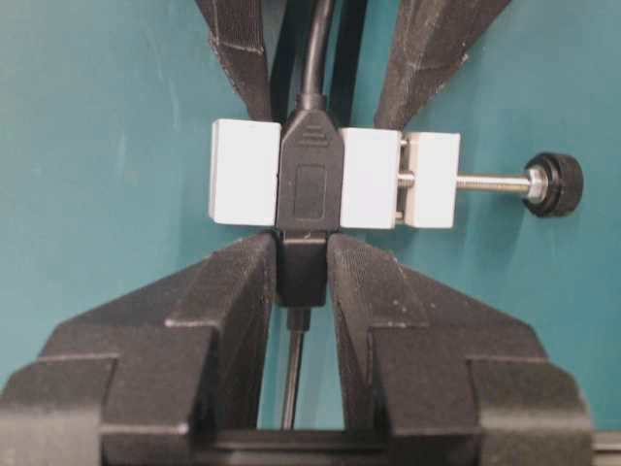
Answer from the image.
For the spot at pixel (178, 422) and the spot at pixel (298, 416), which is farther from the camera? the spot at pixel (298, 416)
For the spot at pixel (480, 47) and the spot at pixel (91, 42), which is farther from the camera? the spot at pixel (480, 47)
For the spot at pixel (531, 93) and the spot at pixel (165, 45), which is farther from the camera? the spot at pixel (531, 93)
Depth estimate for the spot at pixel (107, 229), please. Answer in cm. 16.4 centimeters
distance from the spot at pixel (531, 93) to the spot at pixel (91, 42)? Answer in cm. 12.6 centimeters
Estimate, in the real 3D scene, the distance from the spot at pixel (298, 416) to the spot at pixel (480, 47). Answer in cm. 12.0 centimeters
